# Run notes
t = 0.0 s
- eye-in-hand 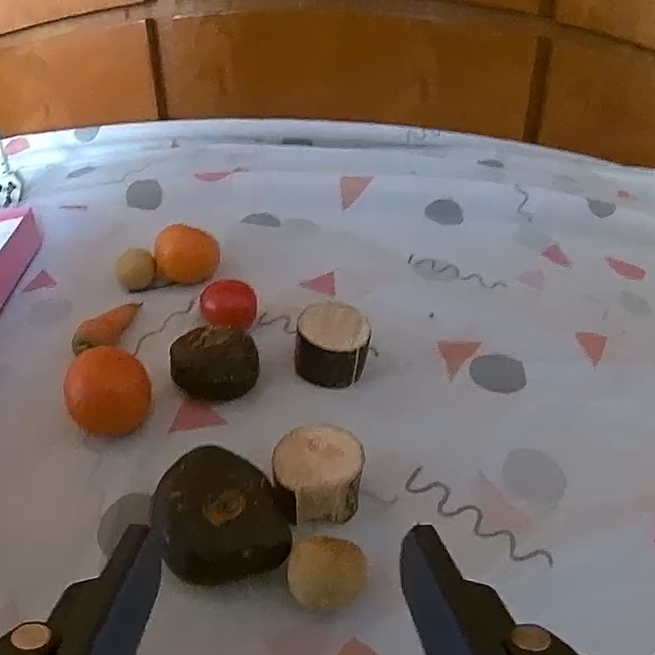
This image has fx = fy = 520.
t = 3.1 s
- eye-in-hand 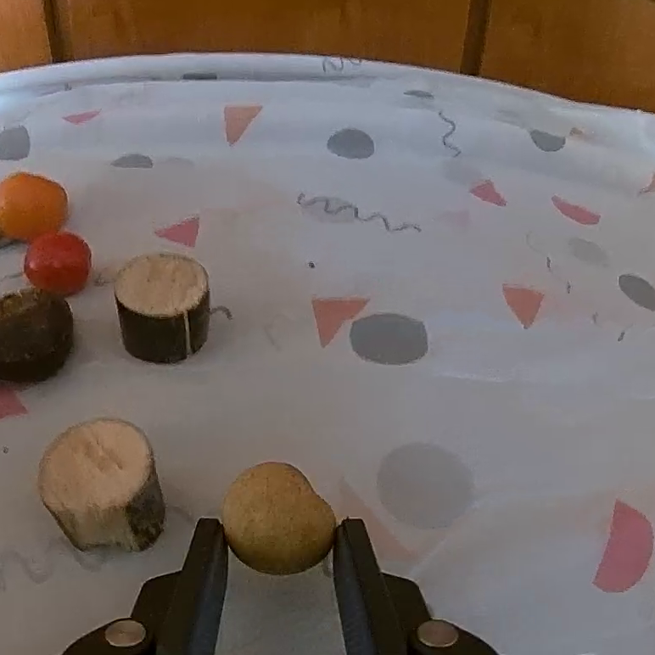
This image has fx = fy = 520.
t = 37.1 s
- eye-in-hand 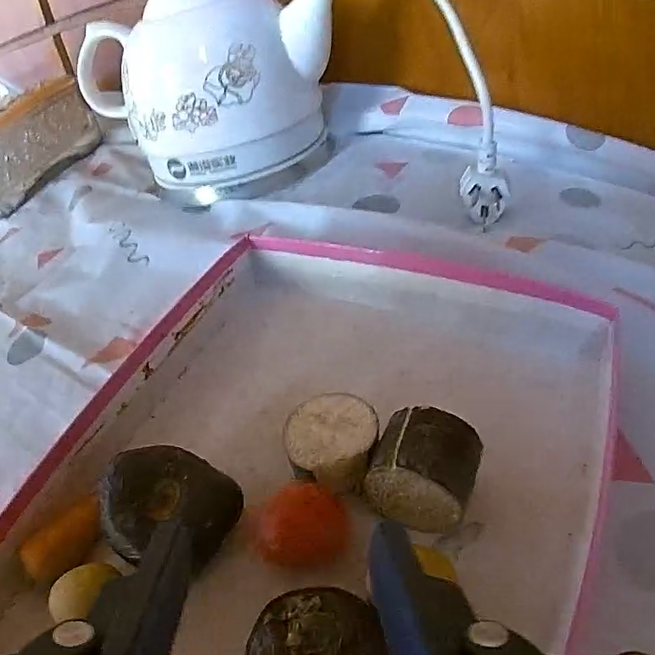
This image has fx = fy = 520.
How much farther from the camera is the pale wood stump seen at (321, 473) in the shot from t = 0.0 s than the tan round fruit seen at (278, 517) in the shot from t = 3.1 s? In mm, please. 68
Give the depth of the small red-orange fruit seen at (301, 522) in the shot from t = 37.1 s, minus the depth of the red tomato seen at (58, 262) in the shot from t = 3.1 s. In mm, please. -43
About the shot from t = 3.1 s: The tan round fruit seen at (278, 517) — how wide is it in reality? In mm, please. 23
